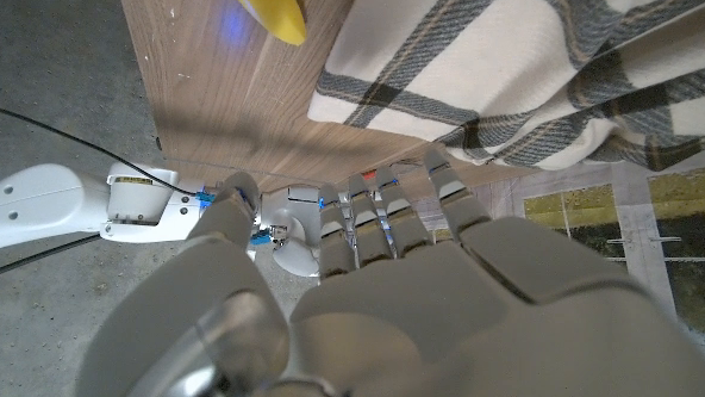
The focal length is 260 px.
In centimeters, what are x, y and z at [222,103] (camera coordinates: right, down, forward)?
(-16.8, -11.2, 33.3)

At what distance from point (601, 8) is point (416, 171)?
432mm

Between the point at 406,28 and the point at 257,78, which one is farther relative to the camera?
the point at 257,78

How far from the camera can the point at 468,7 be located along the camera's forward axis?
0.206 m

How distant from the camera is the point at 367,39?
23.3cm

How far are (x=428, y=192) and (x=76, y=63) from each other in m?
0.999

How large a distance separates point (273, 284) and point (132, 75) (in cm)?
67.3

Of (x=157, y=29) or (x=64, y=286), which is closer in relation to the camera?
(x=157, y=29)

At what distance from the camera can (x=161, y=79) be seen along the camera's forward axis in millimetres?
287

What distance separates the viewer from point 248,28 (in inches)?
8.79

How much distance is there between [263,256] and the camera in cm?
82.5

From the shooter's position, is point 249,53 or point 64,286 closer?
point 249,53

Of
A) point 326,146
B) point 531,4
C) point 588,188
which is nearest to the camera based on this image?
point 531,4

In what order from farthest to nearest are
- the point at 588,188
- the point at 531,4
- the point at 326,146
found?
the point at 588,188 > the point at 326,146 > the point at 531,4

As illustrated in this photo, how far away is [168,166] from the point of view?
22.87 inches

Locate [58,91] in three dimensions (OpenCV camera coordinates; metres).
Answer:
(-0.728, -0.244, 0.621)

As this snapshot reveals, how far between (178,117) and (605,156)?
0.595 meters

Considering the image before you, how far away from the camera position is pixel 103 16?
0.681 m

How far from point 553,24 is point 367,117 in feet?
0.660

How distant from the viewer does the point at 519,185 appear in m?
0.652

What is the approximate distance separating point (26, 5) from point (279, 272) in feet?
2.912

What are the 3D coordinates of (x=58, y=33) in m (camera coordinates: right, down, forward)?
(-0.741, -0.381, 0.634)

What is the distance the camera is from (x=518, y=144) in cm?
34.7
